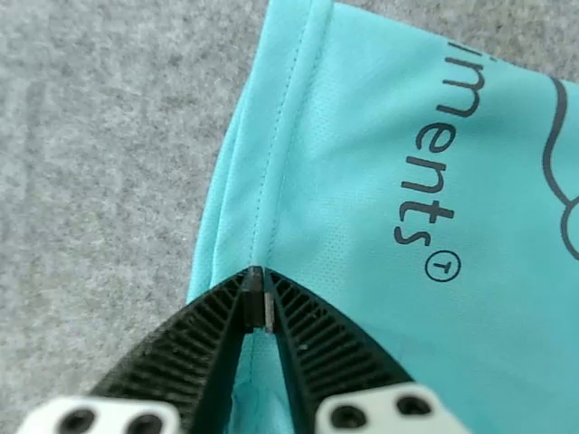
Now determine: point 306,320 or the teal shirt @ 407,146, which is farther from the camera? Answer: The teal shirt @ 407,146.
For this image, is point 531,145 less than 17 centimeters away from the camera? Yes or no? Answer: Yes.
Estimate how far from the lens point 439,272 is. I need it in centimeters. Answer: 13.9 centimeters.
Find the distance between point 459,83 and the camera. I need it in centimeters. Answer: 13.2 centimeters.
Estimate depth: point 274,61. I need it in centimeters. Answer: 13.1 centimeters.
Tell me the distance from the viewpoint to point 482,151. I need it in centimeters. Answer: 13.8 centimeters.
What is the distance between the camera and point 46,51? I need it in centimeters. Answer: 13.5 centimeters.
